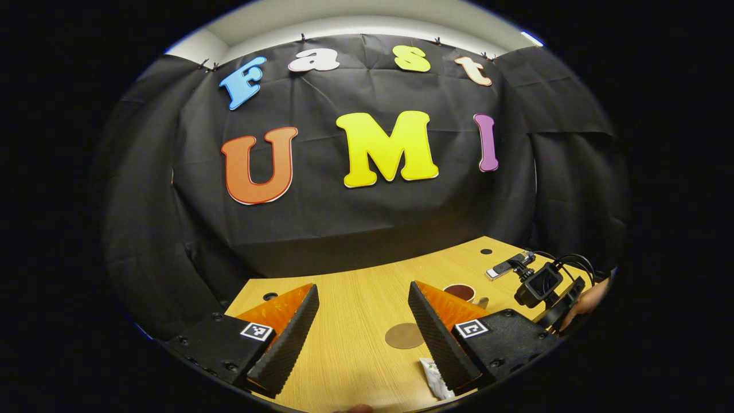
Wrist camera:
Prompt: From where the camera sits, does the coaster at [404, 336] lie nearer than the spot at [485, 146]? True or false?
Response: True

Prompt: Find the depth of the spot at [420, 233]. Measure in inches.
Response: 24.6 in from the camera.

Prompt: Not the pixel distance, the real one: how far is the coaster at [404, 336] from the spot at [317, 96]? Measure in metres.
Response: I'd say 0.813 m.

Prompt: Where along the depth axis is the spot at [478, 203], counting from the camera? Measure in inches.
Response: Approximately 26.1 in.

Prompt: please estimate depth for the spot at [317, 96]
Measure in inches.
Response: The camera is 20.1 in from the spot at [317, 96].

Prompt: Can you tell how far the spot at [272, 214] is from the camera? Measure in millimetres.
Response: It's 522 mm away.

